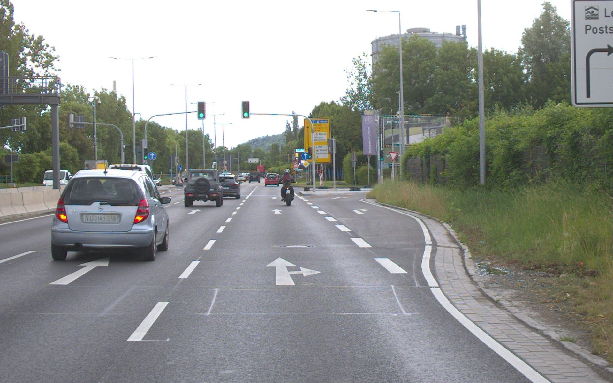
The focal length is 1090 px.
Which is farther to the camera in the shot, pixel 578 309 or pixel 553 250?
pixel 553 250

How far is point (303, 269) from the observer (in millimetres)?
17406

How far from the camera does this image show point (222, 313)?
39.5 ft

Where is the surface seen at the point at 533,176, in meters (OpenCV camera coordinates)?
(7.02, -0.33, 33.55)

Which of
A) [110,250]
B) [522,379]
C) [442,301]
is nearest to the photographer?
[522,379]

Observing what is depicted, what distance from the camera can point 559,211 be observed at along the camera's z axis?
80.0 ft

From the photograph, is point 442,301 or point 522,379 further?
point 442,301

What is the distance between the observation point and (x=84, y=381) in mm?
7992

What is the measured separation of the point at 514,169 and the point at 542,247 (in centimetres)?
1516

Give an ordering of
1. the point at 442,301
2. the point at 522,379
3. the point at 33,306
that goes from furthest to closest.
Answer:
the point at 442,301
the point at 33,306
the point at 522,379

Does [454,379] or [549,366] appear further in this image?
[549,366]

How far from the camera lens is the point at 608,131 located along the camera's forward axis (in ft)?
91.2

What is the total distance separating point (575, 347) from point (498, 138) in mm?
29922

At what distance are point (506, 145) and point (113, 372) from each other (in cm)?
3053

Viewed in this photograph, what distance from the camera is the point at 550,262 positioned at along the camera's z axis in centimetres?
1750

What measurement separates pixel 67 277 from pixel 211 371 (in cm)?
777

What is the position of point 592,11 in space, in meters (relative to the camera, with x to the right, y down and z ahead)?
(4.58, -2.78, 17.43)

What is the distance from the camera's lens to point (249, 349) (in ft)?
30.8

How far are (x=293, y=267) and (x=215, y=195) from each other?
30.6 m

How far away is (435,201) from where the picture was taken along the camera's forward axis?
4188cm

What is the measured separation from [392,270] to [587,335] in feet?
22.8

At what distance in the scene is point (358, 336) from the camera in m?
10.2

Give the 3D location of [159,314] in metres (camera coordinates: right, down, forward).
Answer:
(-1.57, 1.36, 11.82)
